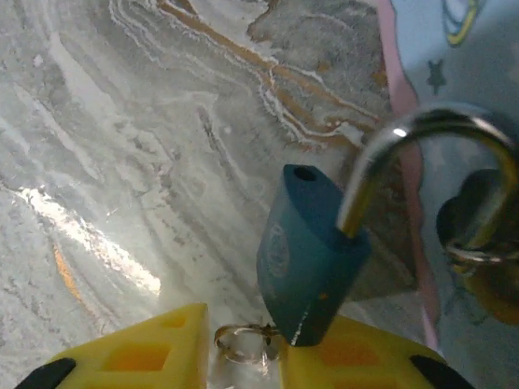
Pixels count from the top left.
Q1. Seen from the wrist camera, is moving the padlock located at (313, 257) toward the shackle located at (459, 120) a move to the right or to the left?
A1. right

Q2. Does the shackle located at (459, 120) need to move down or up in the image so that it reaches the padlock located at (313, 257)?
A2. down

